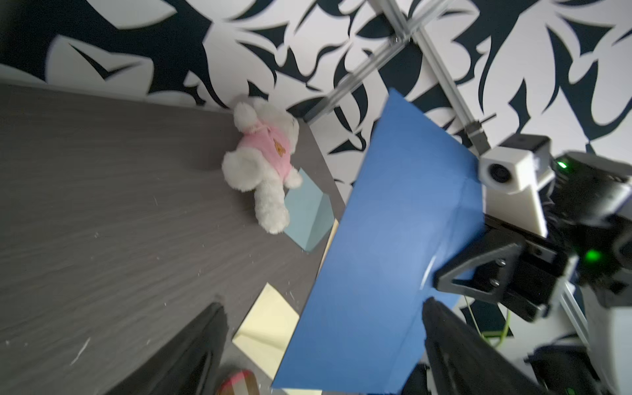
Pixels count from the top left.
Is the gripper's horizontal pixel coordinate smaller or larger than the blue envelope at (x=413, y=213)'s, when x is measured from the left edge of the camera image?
smaller
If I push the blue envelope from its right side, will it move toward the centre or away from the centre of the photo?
toward the centre
